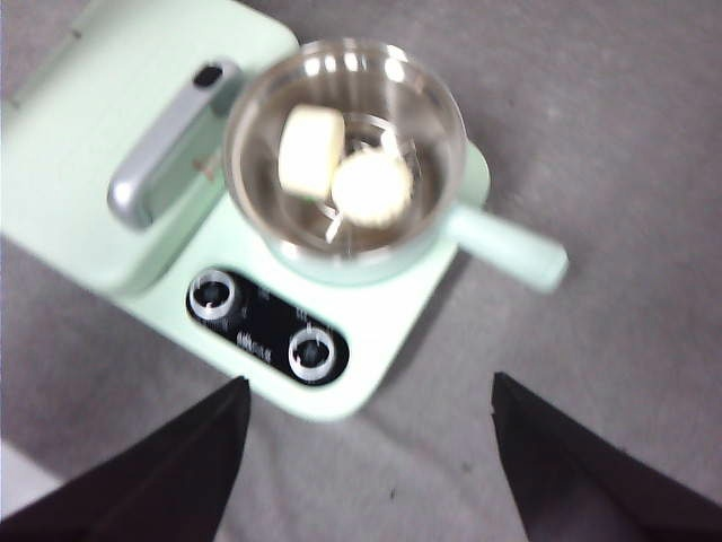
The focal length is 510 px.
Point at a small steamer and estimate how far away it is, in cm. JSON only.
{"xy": [434, 107], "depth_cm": 31.4}
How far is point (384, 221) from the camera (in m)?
0.332
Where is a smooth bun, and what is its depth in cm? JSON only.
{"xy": [309, 149], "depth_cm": 33.7}
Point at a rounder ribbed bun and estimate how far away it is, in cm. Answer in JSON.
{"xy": [372, 186], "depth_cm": 33.2}
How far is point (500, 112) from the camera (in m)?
0.487
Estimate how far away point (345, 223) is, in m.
0.344
